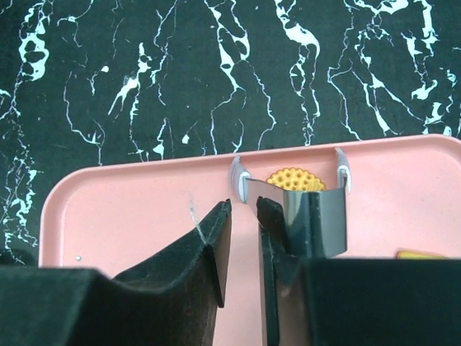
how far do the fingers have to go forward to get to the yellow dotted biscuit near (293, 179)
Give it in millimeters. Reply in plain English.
The remaining forward travel before the fingers are even with the yellow dotted biscuit near (293, 179) is 67 mm.
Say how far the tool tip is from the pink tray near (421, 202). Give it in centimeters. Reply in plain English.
The pink tray near (421, 202) lies roughly 15 cm from the fingertips.
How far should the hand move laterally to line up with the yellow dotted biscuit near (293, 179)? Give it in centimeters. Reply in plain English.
The off-center distance of the yellow dotted biscuit near (293, 179) from the gripper centerline is 3 cm to the right.
